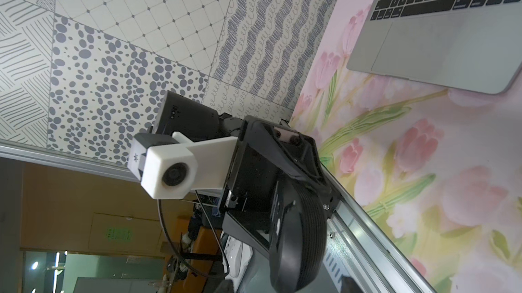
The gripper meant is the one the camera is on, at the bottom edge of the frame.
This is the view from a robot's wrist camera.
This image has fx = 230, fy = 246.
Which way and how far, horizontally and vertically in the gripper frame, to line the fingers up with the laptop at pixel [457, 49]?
right by 221 mm and up by 75 mm
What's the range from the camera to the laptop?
around 298 mm
